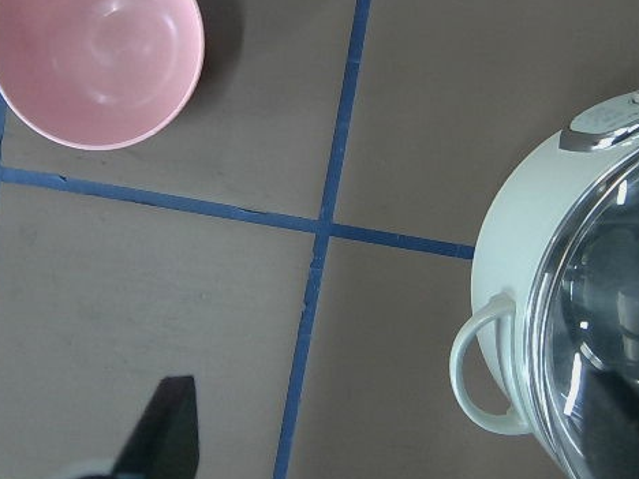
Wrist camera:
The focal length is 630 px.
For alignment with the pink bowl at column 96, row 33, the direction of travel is left.
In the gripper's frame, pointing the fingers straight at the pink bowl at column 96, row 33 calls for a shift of 177 mm left and 116 mm up.
